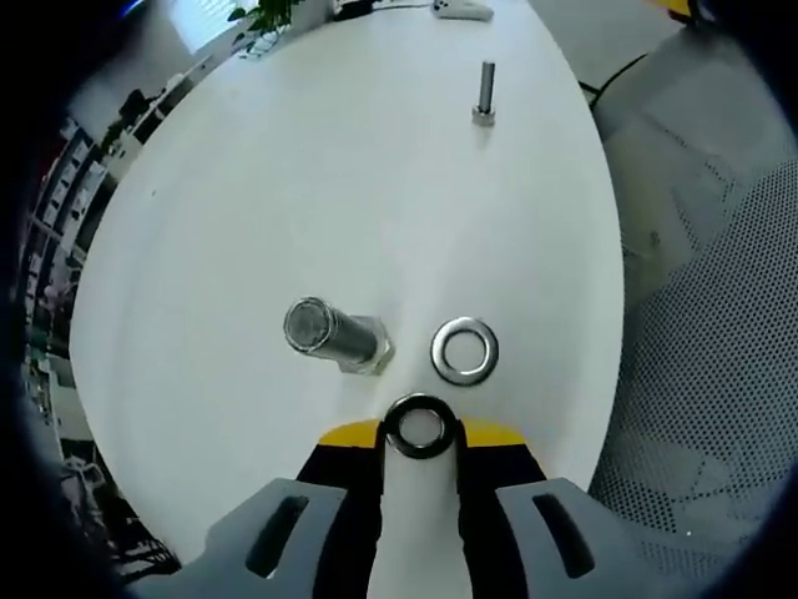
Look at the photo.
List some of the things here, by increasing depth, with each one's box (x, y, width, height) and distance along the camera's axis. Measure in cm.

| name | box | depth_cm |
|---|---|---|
| silver metal bolt | [283, 297, 110, 77] | 8.0 |
| silver metal bolt | [473, 61, 22, 65] | 17.2 |

